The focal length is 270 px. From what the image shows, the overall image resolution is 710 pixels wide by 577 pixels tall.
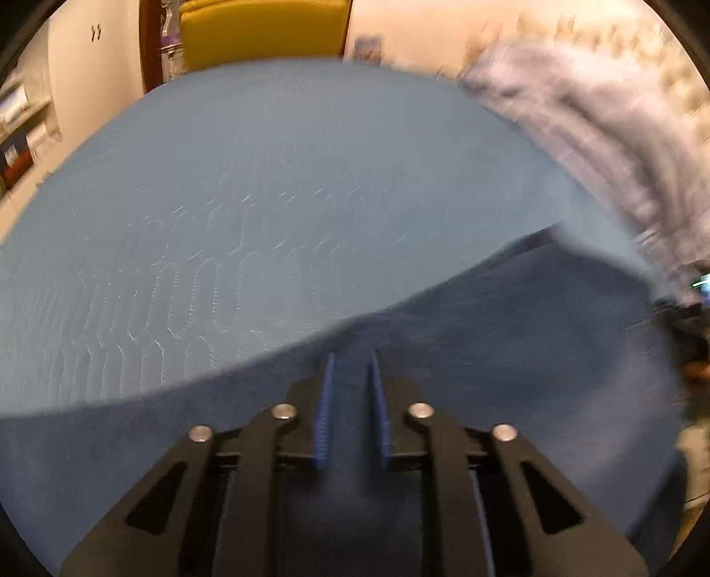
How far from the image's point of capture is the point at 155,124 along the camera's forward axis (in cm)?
43.2

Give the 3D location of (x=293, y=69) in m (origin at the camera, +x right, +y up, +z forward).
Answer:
(-0.235, 0.898, 0.808)

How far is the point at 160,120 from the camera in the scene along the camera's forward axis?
444mm

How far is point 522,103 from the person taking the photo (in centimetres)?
64.6

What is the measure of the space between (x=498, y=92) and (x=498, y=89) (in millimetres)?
13

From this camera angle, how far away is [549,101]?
519 millimetres

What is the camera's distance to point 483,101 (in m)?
0.93

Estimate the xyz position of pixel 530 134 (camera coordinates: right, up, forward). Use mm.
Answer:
(556, 491, 607)

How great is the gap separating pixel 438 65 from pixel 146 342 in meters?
2.55

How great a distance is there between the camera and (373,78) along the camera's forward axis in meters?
0.80

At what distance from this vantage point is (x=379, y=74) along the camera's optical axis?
884 millimetres

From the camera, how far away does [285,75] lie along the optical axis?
2.364ft

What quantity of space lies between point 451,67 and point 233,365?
8.422ft

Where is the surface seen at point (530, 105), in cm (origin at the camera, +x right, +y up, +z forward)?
(59.1, 61.8, 59.6)

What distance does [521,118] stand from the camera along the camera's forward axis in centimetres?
64.1
